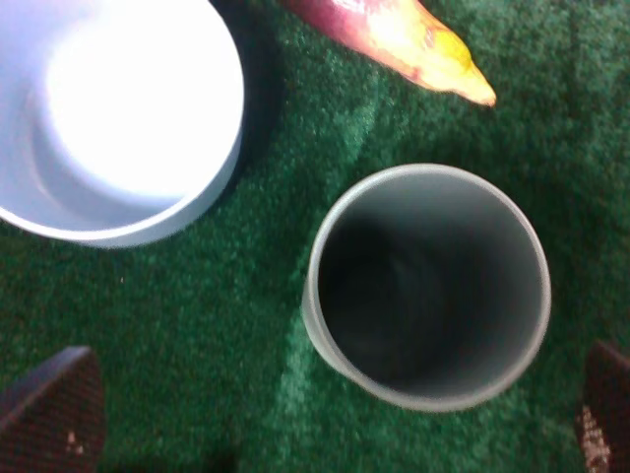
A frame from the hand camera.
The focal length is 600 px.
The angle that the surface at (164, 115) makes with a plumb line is 86°.
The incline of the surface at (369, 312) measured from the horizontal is 2°.
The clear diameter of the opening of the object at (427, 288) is 0.065 m.
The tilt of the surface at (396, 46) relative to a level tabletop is 56°.
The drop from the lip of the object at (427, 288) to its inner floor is 0.099 m.
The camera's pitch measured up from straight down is 11°.
